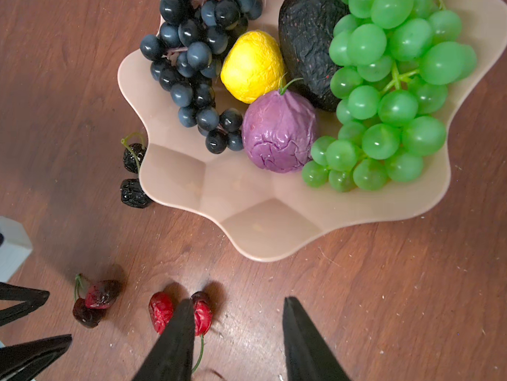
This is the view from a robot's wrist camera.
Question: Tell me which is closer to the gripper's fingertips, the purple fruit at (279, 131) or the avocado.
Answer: The purple fruit.

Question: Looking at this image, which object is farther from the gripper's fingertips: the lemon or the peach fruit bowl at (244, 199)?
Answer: The lemon.

